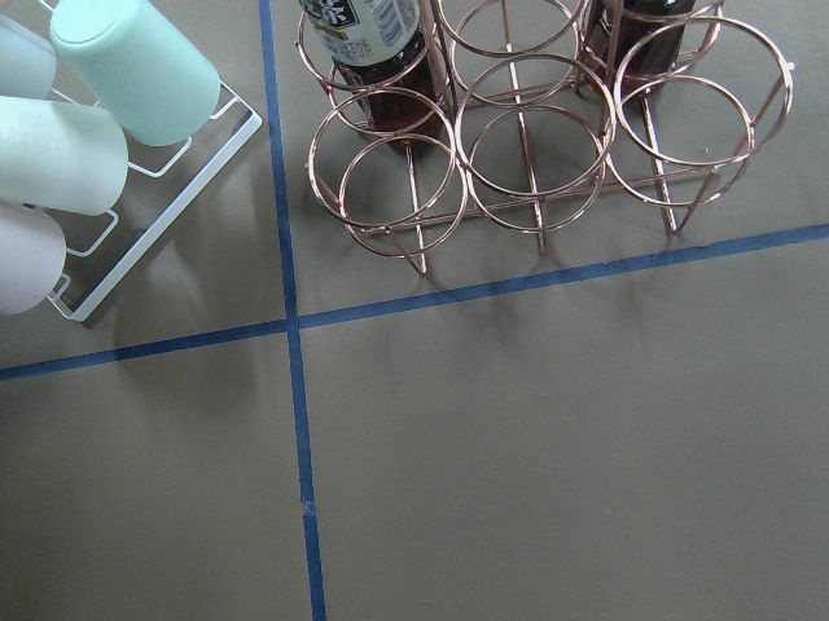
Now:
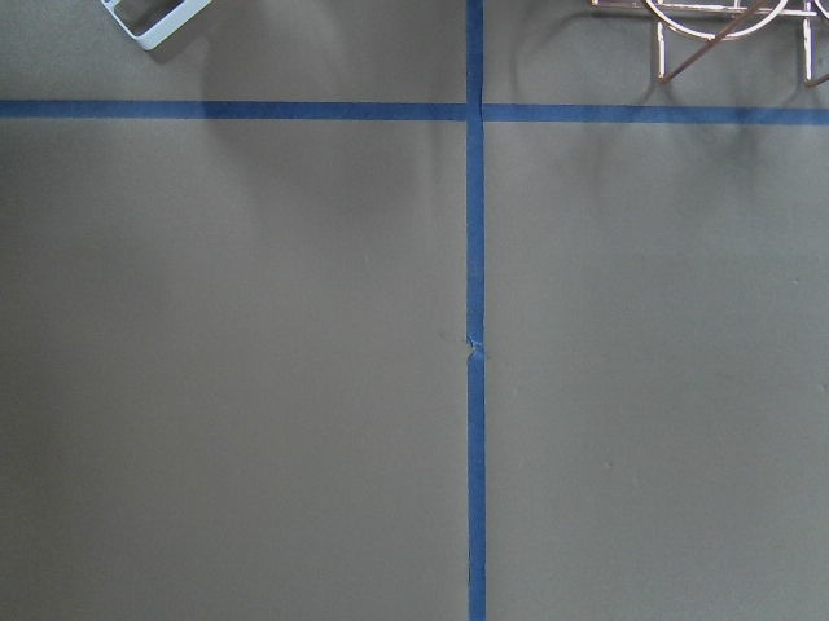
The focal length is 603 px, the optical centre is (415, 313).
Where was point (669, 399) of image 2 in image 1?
[470, 533]
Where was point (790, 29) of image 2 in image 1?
[526, 212]
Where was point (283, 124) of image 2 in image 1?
[164, 356]
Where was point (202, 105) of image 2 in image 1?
[115, 352]
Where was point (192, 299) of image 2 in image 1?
[111, 491]
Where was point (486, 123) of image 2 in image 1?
[301, 330]
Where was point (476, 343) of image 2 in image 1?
[308, 502]
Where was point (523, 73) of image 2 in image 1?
[324, 289]
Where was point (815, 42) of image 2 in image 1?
[547, 217]
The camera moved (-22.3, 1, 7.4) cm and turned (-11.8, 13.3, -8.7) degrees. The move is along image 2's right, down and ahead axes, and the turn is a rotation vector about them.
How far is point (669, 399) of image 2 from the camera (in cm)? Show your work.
Match in image 1: (470, 533)
Lens distortion: small
Without the rotation = (470, 533) rotated by (11.8, -13.3, 8.7) degrees = (307, 397)
Shift in x = 307 - 669 = -362 px
Pixels from centre = 307 - 415 = -108 px
Depth = (focal length × move right - pixels from centre × move ahead) / shift = (603 × (-22.3) - (-108) × 7.4) / (-362) = (-13446.9 - (-799.2)) / (-362) = -12647.7 / (-362) = 34.9 cm
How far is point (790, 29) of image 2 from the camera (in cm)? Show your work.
Match in image 1: (526, 212)
Lens distortion: small
Without the rotation = (526, 212) rotated by (11.8, -13.3, 8.7) degrees = (411, 89)
Shift in x = 411 - 790 = -379 px
Pixels from centre = 411 - 415 = -4 px
Depth = (focal length × move right - pixels from centre × move ahead) / shift = (603 × (-22.3) - (-4) × 7.4) / (-379) = (-13446.9 - (-29.6)) / (-379) = -13417.3 / (-379) = 35.4 cm
